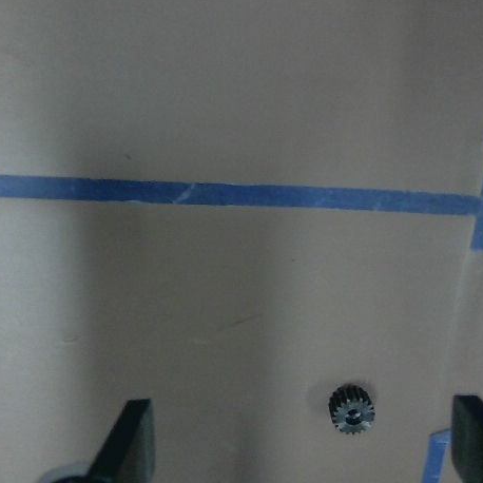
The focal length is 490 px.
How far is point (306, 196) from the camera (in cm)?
21.8
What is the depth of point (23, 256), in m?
0.219
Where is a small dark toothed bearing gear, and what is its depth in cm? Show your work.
Pixel: (350, 406)
Opposite edges: (344, 385), (358, 431)
Size in the image = √((358 − 344)² + (431 − 385)²) = 48 px
True size ≈ 2.4 cm
Distance from the camera = focal length × true size ÷ size in the image = 490 × 2.4 ÷ 48 = 24.5 cm
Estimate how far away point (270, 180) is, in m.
0.215
